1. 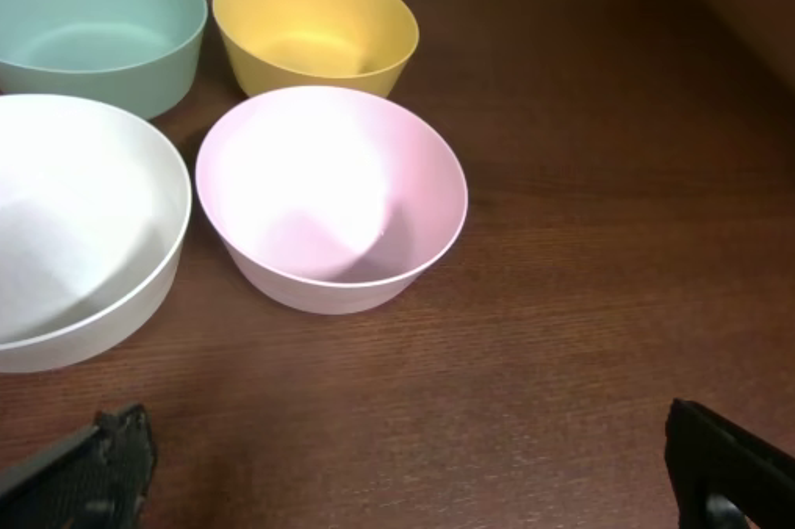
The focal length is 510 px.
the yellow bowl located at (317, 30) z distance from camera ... 35.5 cm.
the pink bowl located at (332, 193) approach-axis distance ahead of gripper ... 19.5 cm.
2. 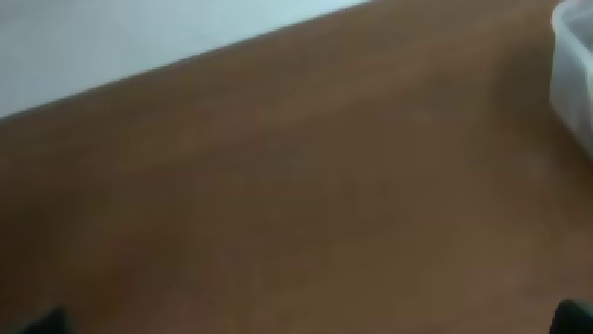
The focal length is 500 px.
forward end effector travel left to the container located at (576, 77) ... 28.4 cm.
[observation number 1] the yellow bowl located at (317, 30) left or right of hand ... Left.
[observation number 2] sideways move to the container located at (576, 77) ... Right 19.1 cm.
